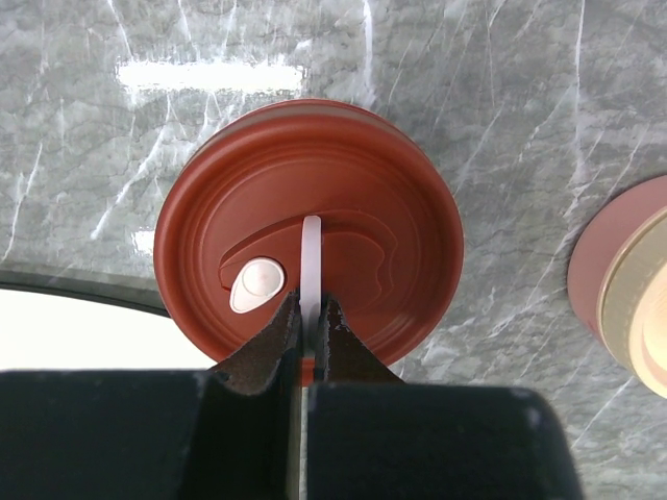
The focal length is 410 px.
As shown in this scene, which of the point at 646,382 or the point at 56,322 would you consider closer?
the point at 646,382

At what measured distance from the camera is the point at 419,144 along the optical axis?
0.740ft

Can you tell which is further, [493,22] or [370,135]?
[493,22]

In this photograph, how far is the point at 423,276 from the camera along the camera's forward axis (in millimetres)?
155

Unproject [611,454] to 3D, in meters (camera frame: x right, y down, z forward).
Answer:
(0.217, 0.157, 0.313)

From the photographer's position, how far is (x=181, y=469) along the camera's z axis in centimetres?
3.1

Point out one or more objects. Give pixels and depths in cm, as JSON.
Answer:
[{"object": "thin white strap", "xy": [311, 250], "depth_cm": 13.3}]

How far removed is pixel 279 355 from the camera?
8.7 cm

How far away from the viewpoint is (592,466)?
1.040 ft

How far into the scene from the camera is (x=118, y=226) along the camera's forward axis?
240mm

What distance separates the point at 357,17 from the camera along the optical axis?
202 millimetres

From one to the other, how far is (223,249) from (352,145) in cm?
5.7

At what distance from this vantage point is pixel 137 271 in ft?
0.822

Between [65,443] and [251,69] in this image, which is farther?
[251,69]

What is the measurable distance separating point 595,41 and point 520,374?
0.684 feet

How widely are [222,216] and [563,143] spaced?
19.5 cm

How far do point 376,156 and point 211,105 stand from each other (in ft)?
0.405

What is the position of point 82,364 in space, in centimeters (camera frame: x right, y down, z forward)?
(-15.9, 7.1, 25.8)
